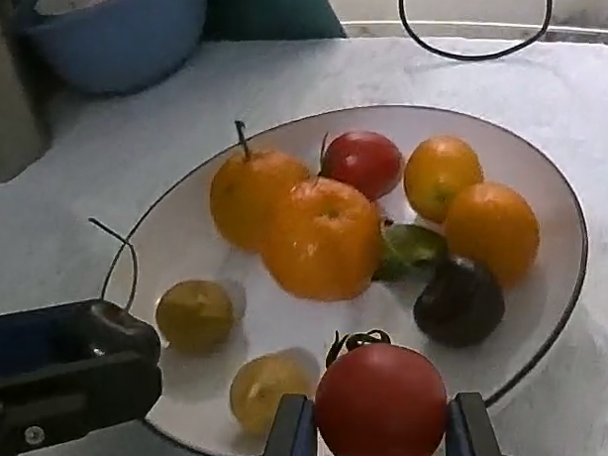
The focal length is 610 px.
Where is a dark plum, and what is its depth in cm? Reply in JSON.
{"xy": [459, 299], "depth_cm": 18.3}
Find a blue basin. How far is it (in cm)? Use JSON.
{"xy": [116, 20], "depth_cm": 35.0}
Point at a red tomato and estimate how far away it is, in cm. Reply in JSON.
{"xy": [380, 408], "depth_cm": 11.4}
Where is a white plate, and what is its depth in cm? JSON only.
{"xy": [561, 198], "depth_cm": 20.8}
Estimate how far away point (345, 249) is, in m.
0.200
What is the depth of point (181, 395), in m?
0.194
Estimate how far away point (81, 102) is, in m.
0.422
